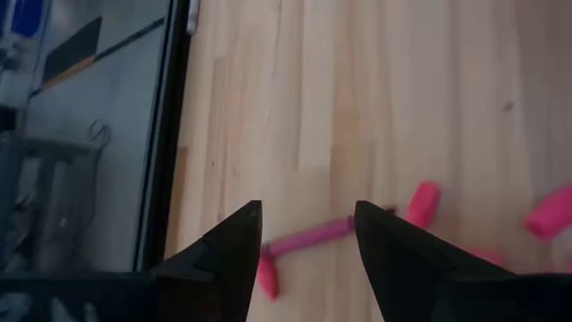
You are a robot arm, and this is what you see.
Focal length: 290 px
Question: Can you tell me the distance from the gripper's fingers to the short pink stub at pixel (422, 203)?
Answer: About 59 mm.

